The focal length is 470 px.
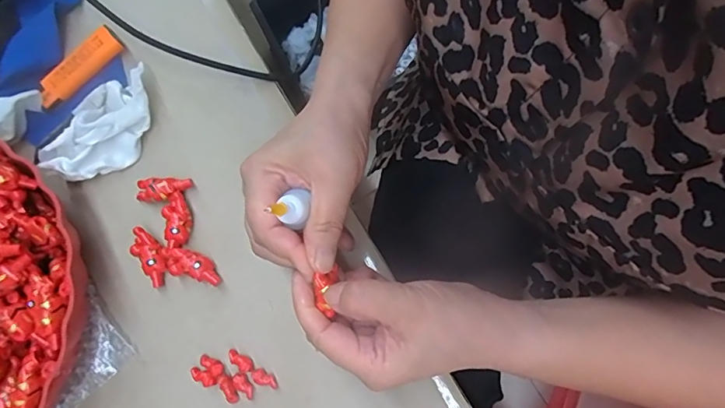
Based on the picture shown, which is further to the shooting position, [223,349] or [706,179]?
[223,349]

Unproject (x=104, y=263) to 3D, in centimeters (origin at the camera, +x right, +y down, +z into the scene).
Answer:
(-18.9, 4.4, 34.6)

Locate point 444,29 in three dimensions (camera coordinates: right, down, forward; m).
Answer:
(0.047, -0.100, 0.270)

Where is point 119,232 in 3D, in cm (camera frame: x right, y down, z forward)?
(-17.8, 2.1, 34.5)

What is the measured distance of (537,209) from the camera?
27.8 cm

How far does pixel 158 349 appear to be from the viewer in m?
0.321

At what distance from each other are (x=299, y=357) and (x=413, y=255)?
15.7 cm

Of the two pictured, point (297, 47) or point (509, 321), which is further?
point (297, 47)

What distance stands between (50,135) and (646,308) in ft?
1.404

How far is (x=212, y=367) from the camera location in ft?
0.998

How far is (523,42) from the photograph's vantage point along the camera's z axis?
23.5 centimetres

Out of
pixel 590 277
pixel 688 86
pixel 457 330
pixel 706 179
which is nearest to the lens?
pixel 688 86

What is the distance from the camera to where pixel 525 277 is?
420 mm

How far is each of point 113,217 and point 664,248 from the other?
1.151ft

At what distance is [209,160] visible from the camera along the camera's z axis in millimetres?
352

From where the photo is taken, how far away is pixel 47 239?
0.309 meters

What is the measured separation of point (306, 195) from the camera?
27.3cm

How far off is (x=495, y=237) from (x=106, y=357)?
32.1cm

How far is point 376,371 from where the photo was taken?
0.825ft

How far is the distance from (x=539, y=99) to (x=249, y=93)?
0.711 ft

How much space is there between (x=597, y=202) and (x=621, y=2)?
98 mm

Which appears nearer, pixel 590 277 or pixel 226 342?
pixel 226 342

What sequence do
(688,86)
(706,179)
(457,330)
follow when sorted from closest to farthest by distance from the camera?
(688,86)
(706,179)
(457,330)
